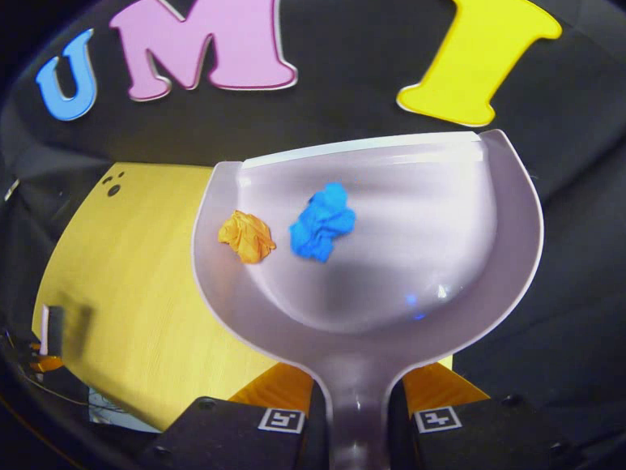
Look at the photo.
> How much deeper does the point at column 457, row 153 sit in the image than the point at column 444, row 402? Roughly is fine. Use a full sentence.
The depth gap between the point at column 444, row 402 and the farther point at column 457, row 153 is 8 cm.
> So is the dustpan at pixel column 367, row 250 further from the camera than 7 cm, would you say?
yes
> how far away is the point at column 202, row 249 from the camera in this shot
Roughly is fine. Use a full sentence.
The camera is separated from the point at column 202, row 249 by 15 cm.
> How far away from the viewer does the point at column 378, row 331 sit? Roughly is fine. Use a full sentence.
The distance between the lens and the point at column 378, row 331 is 13 cm.
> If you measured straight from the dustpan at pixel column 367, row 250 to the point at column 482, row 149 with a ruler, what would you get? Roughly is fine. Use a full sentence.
The distance from the dustpan at pixel column 367, row 250 to the point at column 482, row 149 is 11 cm.
